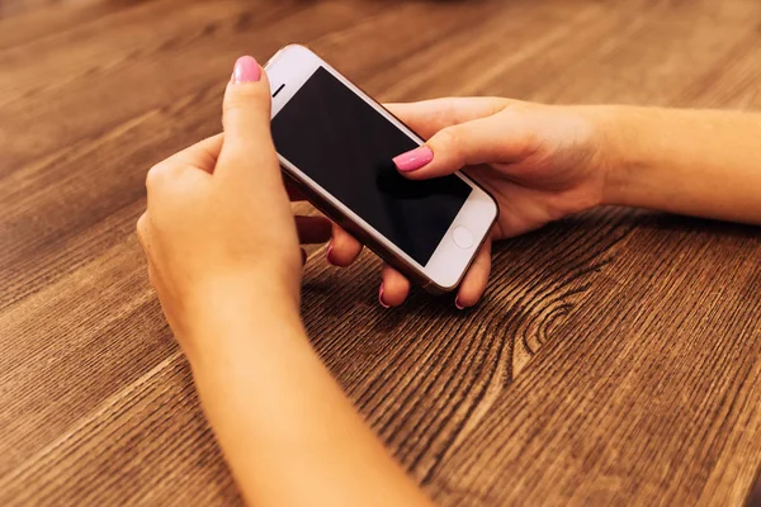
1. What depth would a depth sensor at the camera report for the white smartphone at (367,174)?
40.6 cm.
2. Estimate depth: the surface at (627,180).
45.2 cm.
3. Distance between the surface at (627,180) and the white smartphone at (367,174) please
12.3 cm.
